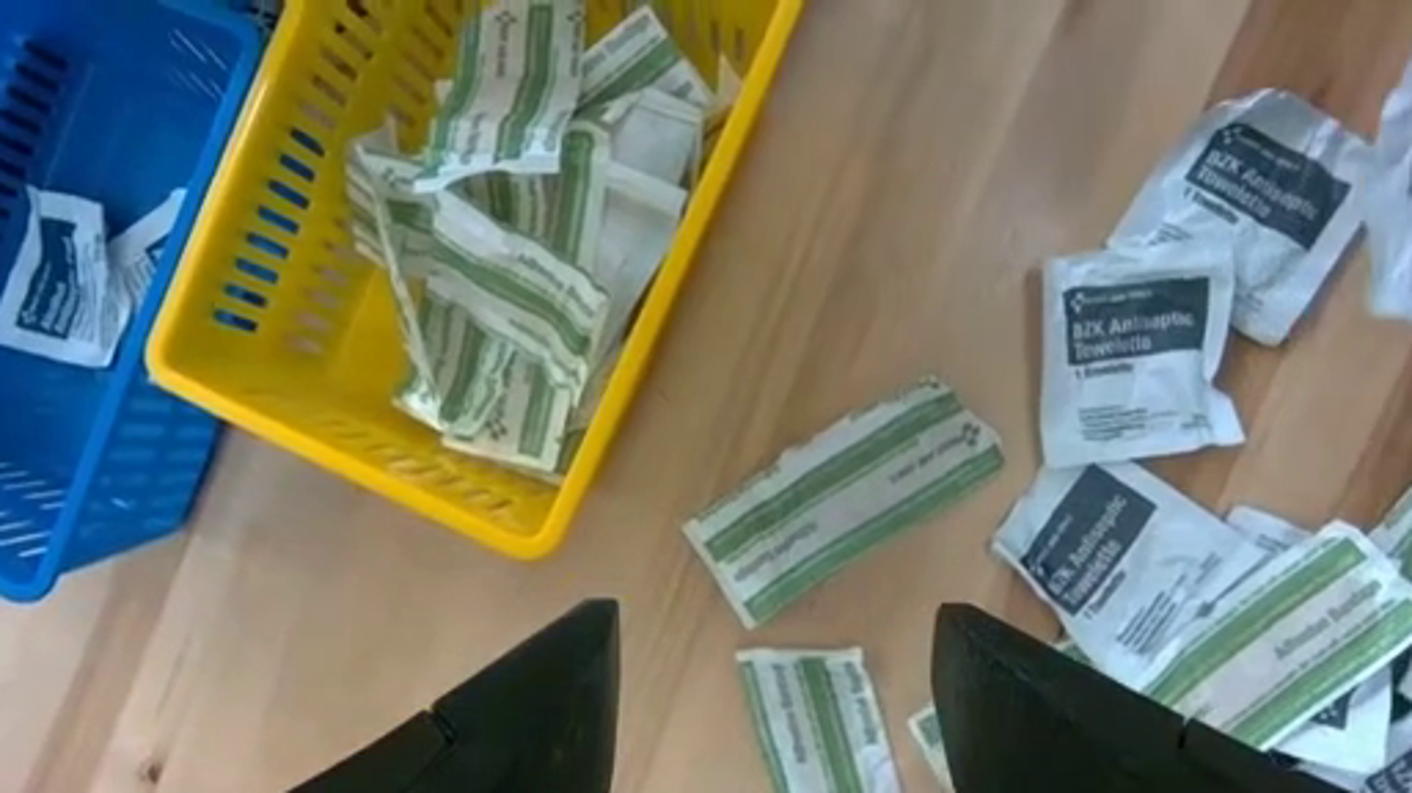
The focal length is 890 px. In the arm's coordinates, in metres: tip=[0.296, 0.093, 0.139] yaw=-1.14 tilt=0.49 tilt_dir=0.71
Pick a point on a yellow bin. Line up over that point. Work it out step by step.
Yellow bin: at (483, 251)
Spot straight below the gripper: (816, 630)
Error right in the picture ≈ -0.076 m
Error up in the picture ≈ 0.091 m
Picture right, in the arm's axes = (cos(yaw), sin(yaw)) = (cos(-1.14), sin(-1.14)) = (0.418, -0.909)
Picture up, in the arm's axes = (-sin(yaw), cos(yaw)) = (0.909, 0.418)
Move = error right * picture right + error up * picture up = -0.076 * (0.418, -0.909) + 0.091 * (0.909, 0.418) = (0.051, 0.107) m
New position = tip + move = (0.296, 0.093) + (0.051, 0.107) = (0.347, 0.200) m
Distance to move = sqrt(0.051^2 + 0.107^2) = 0.119 m
Lined up already (within 0.02 m)? 0.119 >= 0.02, so no
